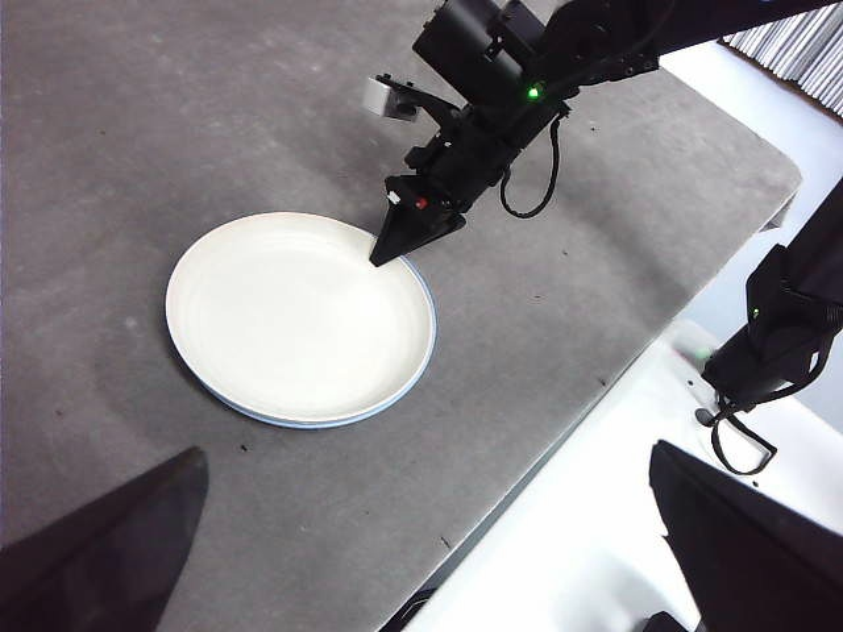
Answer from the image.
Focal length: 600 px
<question>Does the white plate fit in 100 mm of space side to side? Write 1 for yes and 0 for no.</question>
<answer>0</answer>
<question>What distance separates the white plate from the camera?</question>
<answer>Roughly 494 mm from the viewpoint.</answer>
